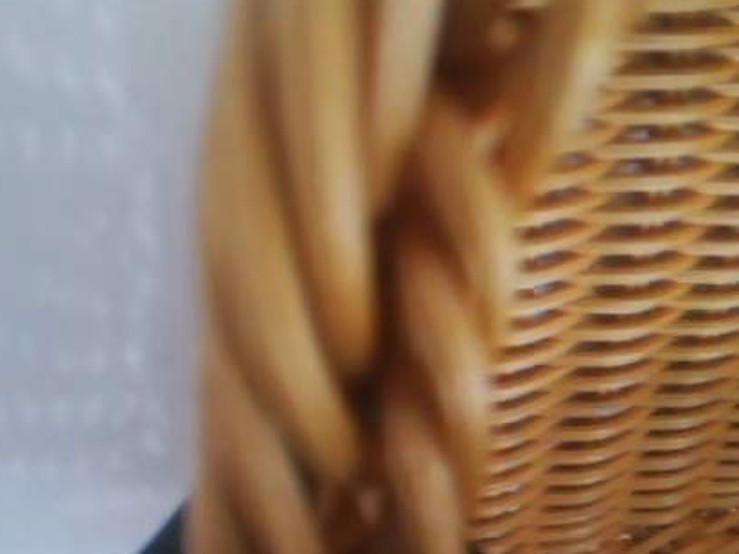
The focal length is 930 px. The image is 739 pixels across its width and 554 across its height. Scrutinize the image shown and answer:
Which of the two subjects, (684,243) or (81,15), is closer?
(81,15)

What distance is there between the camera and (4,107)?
0.122 meters

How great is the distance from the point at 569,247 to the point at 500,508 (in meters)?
0.054

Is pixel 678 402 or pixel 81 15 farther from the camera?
pixel 678 402

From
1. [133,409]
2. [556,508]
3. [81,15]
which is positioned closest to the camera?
[81,15]

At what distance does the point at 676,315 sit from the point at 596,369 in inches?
0.66

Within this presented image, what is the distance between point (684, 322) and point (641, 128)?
39 millimetres

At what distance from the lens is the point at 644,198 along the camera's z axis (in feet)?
0.495

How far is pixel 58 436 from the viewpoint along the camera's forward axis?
15.1cm

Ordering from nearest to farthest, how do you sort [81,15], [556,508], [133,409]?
[81,15]
[133,409]
[556,508]

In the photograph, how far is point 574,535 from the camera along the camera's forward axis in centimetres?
18.4

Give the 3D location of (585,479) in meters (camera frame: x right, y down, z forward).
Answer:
(0.040, 0.038, 0.176)

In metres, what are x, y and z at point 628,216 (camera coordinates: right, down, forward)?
(0.041, -0.009, 0.151)

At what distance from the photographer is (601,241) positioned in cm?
15.1

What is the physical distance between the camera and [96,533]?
16.5cm

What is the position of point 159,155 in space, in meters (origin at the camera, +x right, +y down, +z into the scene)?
(-0.031, -0.018, 0.135)

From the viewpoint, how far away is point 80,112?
0.127m

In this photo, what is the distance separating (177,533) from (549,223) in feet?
0.260

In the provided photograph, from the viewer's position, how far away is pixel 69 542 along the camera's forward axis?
0.164 metres

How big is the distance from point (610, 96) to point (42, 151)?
3.22 inches

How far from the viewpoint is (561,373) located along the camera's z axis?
0.160 meters

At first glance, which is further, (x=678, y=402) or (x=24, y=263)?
(x=678, y=402)

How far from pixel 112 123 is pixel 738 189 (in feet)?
0.328
